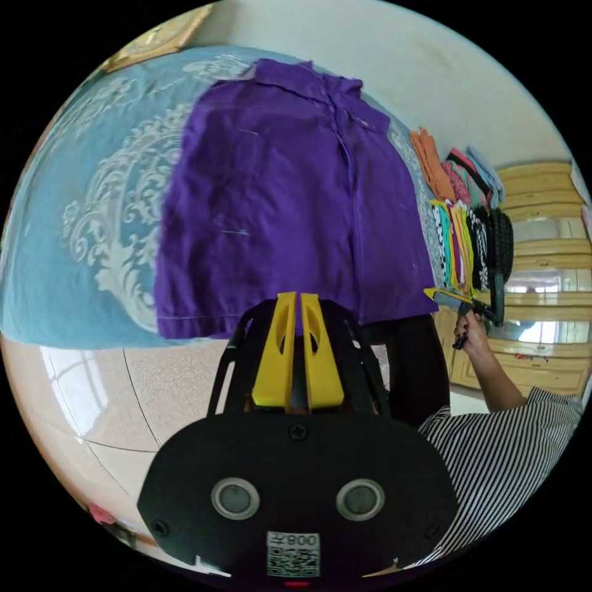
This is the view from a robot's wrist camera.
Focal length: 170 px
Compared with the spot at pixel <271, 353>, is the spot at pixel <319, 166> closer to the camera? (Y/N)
N
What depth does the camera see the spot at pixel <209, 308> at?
Estimated at 0.191 m.
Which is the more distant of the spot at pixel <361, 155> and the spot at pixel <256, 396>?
The spot at pixel <361, 155> is further.
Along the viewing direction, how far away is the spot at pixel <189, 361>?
I'd say 0.728 m.
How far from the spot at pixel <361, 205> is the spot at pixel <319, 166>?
My estimate is 0.115 m.
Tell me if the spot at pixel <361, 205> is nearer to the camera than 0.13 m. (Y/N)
N
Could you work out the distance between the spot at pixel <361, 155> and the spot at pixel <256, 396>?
Best guess: 0.504 m.
